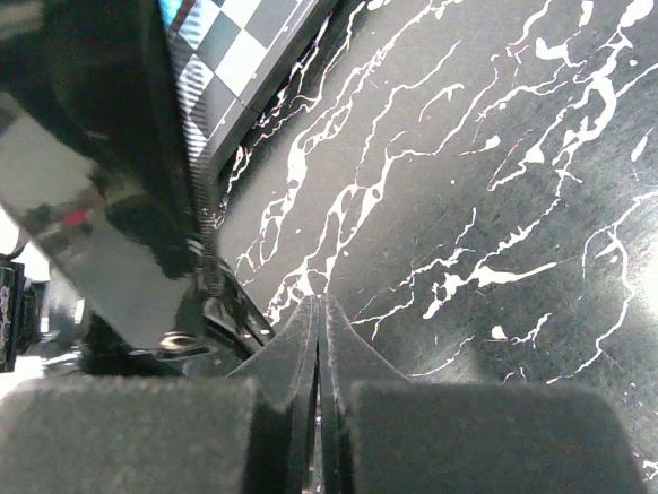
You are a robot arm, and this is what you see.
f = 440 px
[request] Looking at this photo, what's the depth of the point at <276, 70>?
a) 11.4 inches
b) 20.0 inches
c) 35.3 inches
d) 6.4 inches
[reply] a
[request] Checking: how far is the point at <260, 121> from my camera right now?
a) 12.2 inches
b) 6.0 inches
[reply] a
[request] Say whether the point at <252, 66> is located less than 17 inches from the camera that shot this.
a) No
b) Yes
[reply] b
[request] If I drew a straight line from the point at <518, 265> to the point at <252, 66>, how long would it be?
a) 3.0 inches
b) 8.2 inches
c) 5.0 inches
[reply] b
